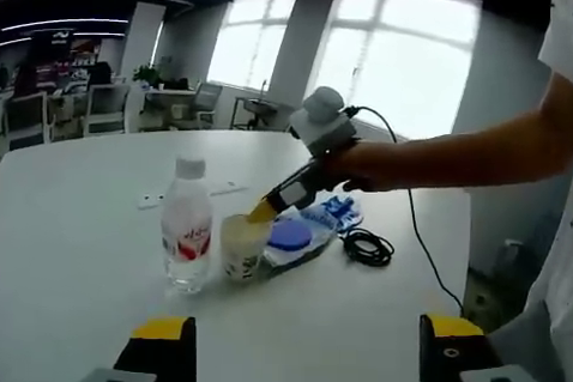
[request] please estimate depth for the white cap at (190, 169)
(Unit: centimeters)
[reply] 22.8
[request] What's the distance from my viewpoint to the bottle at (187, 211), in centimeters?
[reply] 24.0
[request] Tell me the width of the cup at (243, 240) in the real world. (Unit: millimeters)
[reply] 54
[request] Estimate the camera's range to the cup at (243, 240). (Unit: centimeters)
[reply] 30.5
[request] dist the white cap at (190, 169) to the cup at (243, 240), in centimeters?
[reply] 11.6
